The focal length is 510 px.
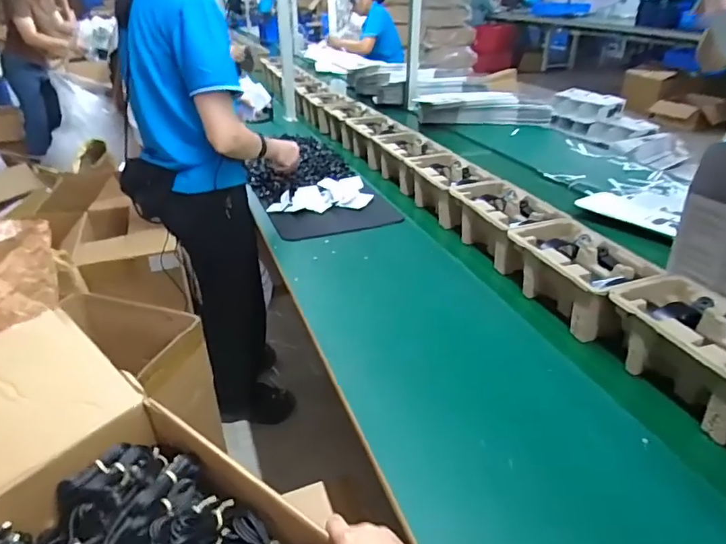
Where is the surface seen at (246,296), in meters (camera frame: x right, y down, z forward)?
(-0.324, 0.068, 1.398)

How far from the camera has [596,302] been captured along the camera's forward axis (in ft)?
2.617

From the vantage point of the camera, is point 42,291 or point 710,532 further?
point 42,291

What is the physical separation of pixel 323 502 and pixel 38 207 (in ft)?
6.975

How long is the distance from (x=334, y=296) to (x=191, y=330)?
0.324 meters

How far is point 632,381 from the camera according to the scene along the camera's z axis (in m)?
0.762

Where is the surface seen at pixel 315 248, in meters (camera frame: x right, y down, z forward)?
(-0.106, -0.053, 1.116)

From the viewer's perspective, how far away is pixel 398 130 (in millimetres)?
1563

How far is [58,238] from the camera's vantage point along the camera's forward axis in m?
2.123

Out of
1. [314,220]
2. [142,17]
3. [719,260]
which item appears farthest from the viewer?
[314,220]

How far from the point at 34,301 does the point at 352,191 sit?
0.909m

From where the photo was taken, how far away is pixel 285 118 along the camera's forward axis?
206.4 centimetres

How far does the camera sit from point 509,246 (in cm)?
99.9

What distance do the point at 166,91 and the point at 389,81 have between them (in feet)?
5.268

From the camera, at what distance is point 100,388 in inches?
25.19

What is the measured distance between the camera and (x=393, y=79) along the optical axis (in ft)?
8.007

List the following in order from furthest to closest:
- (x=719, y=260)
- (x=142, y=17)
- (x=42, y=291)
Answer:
(x=42, y=291), (x=142, y=17), (x=719, y=260)

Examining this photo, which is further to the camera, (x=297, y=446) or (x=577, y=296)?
(x=297, y=446)

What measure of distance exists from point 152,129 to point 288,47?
108.6 centimetres

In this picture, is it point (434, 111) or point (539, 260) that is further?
point (434, 111)

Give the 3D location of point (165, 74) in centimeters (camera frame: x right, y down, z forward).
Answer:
(-39.4, -39.5, 100.1)

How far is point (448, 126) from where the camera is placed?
2063 mm

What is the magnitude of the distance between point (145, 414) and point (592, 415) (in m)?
0.609
